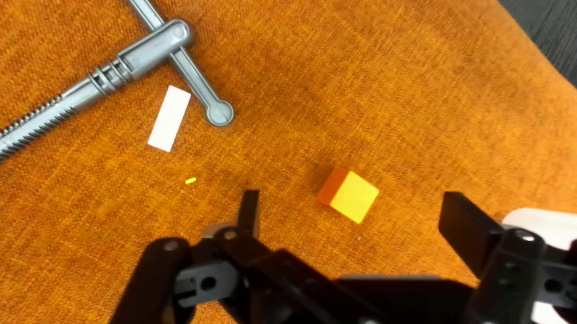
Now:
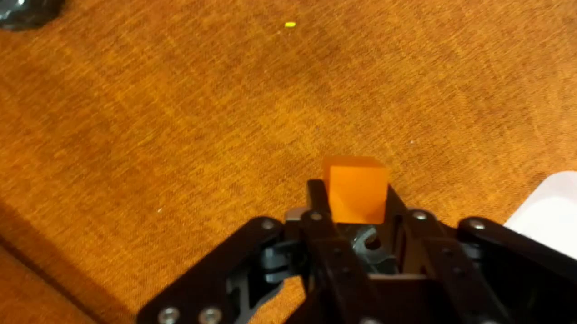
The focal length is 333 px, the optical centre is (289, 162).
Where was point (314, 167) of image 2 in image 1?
hidden
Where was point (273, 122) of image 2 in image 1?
hidden
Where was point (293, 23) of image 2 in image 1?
[194, 178]
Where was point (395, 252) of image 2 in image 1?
on the gripper
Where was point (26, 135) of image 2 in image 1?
out of view
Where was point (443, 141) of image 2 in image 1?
[390, 226]
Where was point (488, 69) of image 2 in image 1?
[404, 141]
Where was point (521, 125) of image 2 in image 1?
[458, 178]
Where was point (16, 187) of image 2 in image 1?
out of view
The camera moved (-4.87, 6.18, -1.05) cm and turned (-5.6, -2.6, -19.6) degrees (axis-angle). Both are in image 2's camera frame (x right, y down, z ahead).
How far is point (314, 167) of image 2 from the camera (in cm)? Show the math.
In image 1: hidden, so can't triangulate
Depth ≈ 24.5 cm
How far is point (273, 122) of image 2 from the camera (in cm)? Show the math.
In image 1: hidden, so can't triangulate
Depth ≈ 23.2 cm
